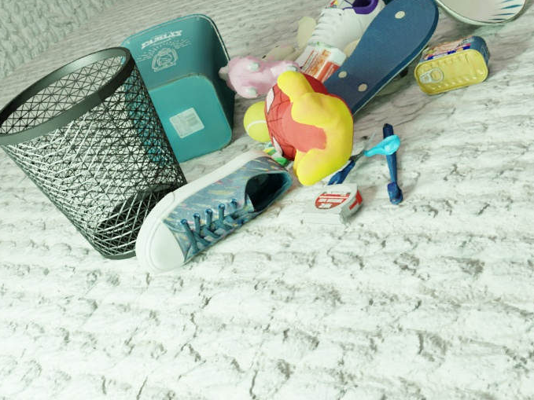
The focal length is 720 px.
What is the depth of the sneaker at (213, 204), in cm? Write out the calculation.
Edges: (137, 257), (279, 163)
Actual span parallel to the image plane ≈ 22.3 cm
Span in the image = √((279 - 137)² + (257 - 163)²) = 170 px
Distance = focal length · actual span / span in the image = 720 · 22.3 / 170 = 94.4 cm
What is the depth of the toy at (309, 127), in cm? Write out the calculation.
Edges: (303, 73), (304, 185)
Actual span parallel to the image plane ≈ 15.4 cm
Span in the image = √((304 - 303)² + (185 - 73)²) = 112 px
Distance = focal length · actual span / span in the image = 720 · 15.4 / 112 = 99.0 cm
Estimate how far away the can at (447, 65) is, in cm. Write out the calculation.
Edges: (414, 76), (489, 55)
Actual span parallel to the image plane ≈ 11.1 cm
Span in the image = √((489 - 414)² + (76 - 55)²) = 78 px
Distance = focal length · actual span / span in the image = 720 · 11.1 / 78 = 102.5 cm
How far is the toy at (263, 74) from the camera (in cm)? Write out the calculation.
Edges: (219, 71), (297, 70)
Actual span parallel to the image plane ≈ 12.9 cm
Span in the image = √((297 - 219)² + (71 - 70)²) = 78 px
Distance = focal length · actual span / span in the image = 720 · 12.9 / 78 = 119.1 cm
